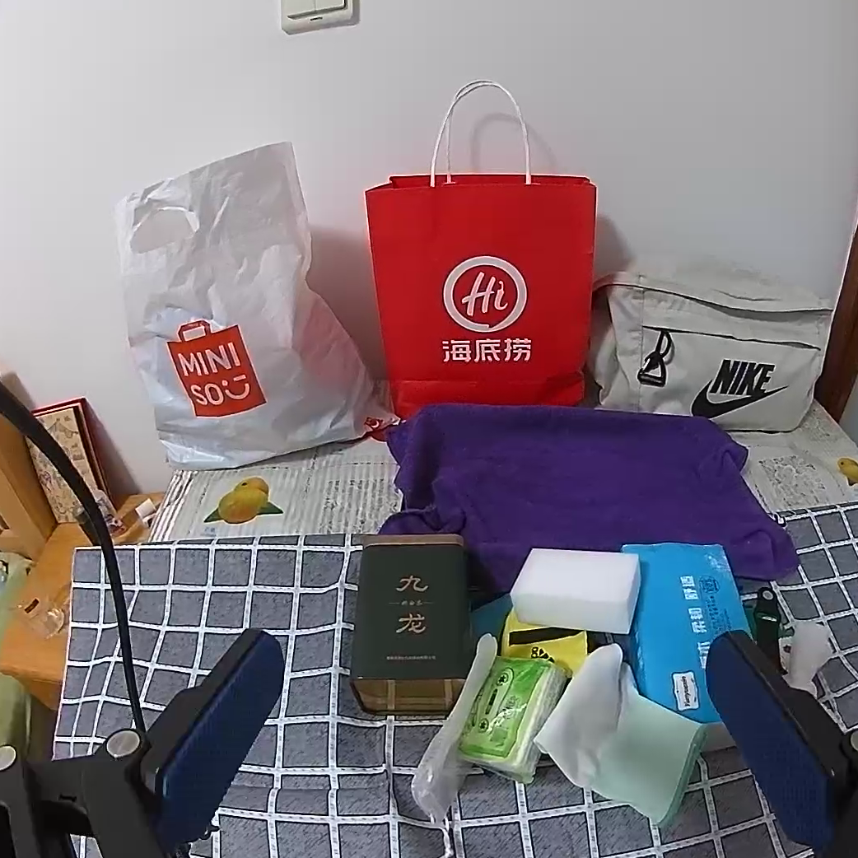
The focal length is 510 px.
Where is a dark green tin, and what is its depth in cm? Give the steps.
Location: (409, 618)
Endpoints: (355, 624), (468, 624)
Size in pixels = 468 - 355 = 113 px
Real size ≈ 7.5 cm
Distance from the camera = focal length · real size / size in pixels = 510 · 7.5 / 113 = 33.8 cm
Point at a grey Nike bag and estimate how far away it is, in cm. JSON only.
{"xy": [720, 355], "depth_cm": 53.4}
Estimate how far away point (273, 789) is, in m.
0.277
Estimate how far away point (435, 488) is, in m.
0.490
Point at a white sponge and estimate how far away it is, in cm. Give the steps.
Location: (575, 587)
Endpoints: (514, 584), (638, 595)
Size in pixels = √((638 - 514)² + (595 - 584)²) = 124 px
Real size ≈ 8.4 cm
Distance from the camera = focal length · real size / size in pixels = 510 · 8.4 / 124 = 34.5 cm
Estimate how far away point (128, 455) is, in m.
0.706
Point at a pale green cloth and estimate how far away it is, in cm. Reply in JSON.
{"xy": [625, 742], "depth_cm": 27.8}
